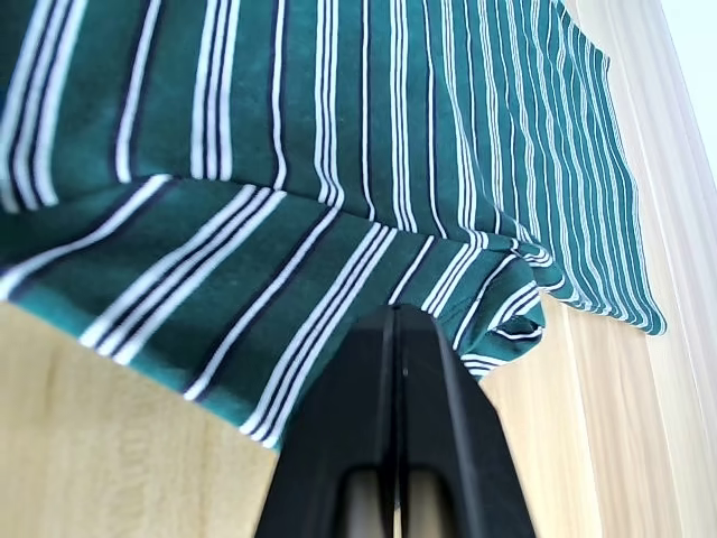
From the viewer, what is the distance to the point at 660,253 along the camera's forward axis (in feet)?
1.363

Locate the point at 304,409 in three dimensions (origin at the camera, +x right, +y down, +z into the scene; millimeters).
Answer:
(-11, 22, 62)

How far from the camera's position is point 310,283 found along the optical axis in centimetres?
13.2

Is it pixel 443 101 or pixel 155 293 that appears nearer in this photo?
pixel 155 293

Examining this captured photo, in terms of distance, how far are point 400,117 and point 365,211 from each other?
63 millimetres

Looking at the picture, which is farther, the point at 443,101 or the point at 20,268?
the point at 443,101

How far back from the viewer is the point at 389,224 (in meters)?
0.158

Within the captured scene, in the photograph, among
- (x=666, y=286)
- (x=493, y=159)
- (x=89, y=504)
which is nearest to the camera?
(x=89, y=504)

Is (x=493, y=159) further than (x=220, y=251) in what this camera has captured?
Yes

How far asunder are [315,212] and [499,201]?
0.141 meters

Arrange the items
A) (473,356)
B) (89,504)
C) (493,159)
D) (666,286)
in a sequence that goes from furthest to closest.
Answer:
(666,286) → (493,159) → (473,356) → (89,504)

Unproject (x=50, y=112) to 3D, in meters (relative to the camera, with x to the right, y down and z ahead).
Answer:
(-0.088, -0.048, 0.093)

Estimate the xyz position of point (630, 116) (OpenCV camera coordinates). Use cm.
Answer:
(35.0, -22.6, 44.9)

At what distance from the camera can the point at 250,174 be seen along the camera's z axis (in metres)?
0.126

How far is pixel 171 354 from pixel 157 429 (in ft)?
0.073

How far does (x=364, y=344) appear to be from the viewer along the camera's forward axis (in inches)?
2.81

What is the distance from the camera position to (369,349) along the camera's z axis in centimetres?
7.0

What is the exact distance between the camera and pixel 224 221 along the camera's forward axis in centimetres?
11.8

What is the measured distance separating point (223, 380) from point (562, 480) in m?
0.210

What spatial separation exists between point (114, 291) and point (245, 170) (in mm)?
59

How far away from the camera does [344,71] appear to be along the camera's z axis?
0.158 meters

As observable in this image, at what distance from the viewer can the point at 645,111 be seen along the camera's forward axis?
486mm

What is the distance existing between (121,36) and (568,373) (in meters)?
0.288
